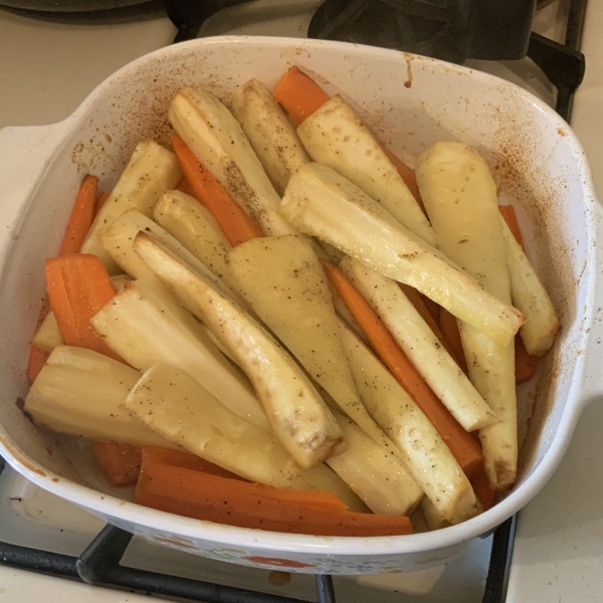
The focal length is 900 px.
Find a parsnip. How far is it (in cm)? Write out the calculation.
Pixel: (486, 260)
Edges: (450, 143), (511, 483)
Size in pixels = √((511 - 450)² + (483 - 143)²) = 345 px
Actual size ≈ 15.1 cm
Depth = focal length × actual size / size in pixels = 900 × 15.1 / 345 = 39.4 cm
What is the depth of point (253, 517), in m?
0.339
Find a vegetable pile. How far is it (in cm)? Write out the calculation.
Pixel: (294, 321)
Edges: (45, 276), (536, 365)
Size in pixels = √((536 - 45)² + (365 - 276)²) = 499 px
Actual size ≈ 20.6 cm
Depth = focal length × actual size / size in pixels = 900 × 20.6 / 499 = 37.2 cm
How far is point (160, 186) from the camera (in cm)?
42.6
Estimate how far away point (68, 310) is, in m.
0.385
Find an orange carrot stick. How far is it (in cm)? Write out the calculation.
Pixel: (255, 507)
Edges: (139, 484), (408, 533)
Size in pixels = √((408 - 139)² + (533 - 484)²) = 273 px
Actual size ≈ 10.4 cm
Depth = focal length × actual size / size in pixels = 900 × 10.4 / 273 = 34.3 cm
